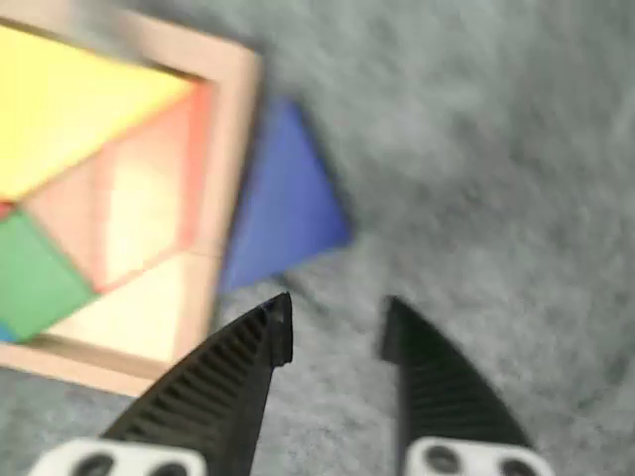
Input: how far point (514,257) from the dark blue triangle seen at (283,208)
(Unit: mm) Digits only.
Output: 77
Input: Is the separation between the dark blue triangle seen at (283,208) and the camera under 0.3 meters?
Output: yep
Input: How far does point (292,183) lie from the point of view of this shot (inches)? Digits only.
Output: 5.3
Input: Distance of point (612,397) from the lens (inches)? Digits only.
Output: 6.4
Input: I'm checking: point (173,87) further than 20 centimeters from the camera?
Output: nope
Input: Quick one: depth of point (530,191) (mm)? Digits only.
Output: 140
